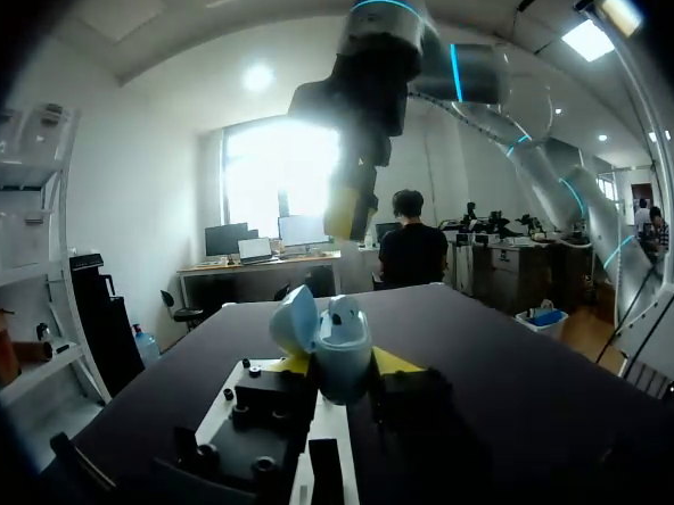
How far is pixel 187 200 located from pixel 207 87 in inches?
52.70

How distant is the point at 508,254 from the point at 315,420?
1.793 m

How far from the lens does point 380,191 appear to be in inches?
109.91

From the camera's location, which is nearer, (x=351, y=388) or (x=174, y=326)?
(x=351, y=388)

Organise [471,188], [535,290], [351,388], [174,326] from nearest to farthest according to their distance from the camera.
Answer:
[351,388] → [535,290] → [174,326] → [471,188]

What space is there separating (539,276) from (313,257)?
1914 mm

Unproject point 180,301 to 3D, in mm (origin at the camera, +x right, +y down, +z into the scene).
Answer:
(-1684, 518, 2140)

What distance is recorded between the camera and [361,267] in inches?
98.75

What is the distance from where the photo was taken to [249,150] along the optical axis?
107.91 inches

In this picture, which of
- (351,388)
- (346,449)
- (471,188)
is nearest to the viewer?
(351,388)

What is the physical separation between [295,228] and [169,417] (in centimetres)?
230.5

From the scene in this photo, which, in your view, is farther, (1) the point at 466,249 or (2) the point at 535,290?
(1) the point at 466,249

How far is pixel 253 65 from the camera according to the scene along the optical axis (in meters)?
1.601

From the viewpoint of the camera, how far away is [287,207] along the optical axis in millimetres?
2817

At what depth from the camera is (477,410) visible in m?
0.174

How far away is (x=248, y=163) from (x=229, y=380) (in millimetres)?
2989

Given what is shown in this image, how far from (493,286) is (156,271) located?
3039 mm

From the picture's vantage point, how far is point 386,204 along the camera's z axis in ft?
9.229

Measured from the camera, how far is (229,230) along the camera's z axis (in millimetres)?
2449

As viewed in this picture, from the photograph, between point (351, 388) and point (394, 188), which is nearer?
point (351, 388)

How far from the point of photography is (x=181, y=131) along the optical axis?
216.7 cm

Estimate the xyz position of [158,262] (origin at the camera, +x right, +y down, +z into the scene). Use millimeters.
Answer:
(-1744, 81, 1872)

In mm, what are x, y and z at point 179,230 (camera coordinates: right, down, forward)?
(-1747, -257, 2237)
